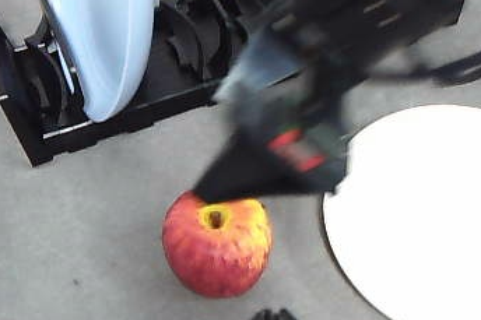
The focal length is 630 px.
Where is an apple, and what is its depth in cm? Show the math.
Location: (217, 245)
Endpoints: (162, 240), (270, 253)
Size in pixels = √((270 - 162)² + (253 - 240)²) = 109 px
Physical size ≈ 7.1 cm
Distance = focal length · physical size / size in pixels = 630 · 7.1 / 109 = 41.0 cm
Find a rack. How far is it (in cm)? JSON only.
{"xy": [27, 104], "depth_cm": 48.8}
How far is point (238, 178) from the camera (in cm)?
34.9
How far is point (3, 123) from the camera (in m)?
0.53
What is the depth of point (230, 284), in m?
0.41
